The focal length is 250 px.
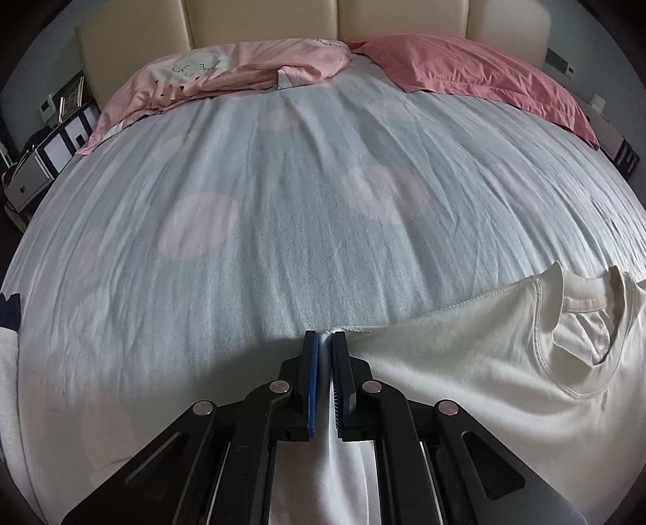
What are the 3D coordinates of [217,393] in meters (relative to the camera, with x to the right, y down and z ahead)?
(-0.056, 0.063, 0.111)

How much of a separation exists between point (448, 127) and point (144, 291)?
1.201 feet

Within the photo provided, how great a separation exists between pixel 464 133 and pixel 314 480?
1.179 feet

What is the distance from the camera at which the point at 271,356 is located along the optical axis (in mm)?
122

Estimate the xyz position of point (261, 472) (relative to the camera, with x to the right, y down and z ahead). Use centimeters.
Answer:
(-1.4, 4.4, 4.0)

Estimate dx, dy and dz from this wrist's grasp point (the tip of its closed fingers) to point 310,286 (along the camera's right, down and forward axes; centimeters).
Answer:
(-0.7, -2.8, 1.1)

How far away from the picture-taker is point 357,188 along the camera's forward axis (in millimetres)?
182

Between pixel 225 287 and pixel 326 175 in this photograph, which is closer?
pixel 225 287

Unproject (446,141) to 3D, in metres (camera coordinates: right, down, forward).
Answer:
(0.138, -0.149, 0.225)

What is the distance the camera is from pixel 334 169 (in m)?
0.197

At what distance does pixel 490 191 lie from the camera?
18.0 cm

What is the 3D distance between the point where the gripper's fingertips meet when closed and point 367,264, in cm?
5.1

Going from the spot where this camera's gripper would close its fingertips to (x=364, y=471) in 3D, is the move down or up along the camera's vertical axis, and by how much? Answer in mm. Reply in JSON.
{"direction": "down", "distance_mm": 50}

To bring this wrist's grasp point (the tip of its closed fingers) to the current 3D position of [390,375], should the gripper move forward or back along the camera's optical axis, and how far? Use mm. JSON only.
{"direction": "back", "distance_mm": 24}

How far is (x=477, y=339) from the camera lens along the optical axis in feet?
0.372

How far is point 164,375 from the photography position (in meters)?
0.115

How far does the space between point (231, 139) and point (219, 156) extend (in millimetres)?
36

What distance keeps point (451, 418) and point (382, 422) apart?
0.070 feet

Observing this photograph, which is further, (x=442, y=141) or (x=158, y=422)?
(x=442, y=141)

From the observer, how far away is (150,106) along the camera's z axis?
0.356 metres

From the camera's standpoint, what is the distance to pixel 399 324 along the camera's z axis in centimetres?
12.5

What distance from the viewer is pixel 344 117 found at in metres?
0.255

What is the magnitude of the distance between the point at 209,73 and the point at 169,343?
0.538 meters

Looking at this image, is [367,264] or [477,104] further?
[477,104]

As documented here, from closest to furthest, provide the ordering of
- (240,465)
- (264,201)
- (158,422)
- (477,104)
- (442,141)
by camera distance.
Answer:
(240,465) → (158,422) → (264,201) → (442,141) → (477,104)

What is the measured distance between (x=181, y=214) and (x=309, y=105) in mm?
229

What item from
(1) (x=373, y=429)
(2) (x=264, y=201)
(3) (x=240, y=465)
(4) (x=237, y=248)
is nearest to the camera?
(3) (x=240, y=465)
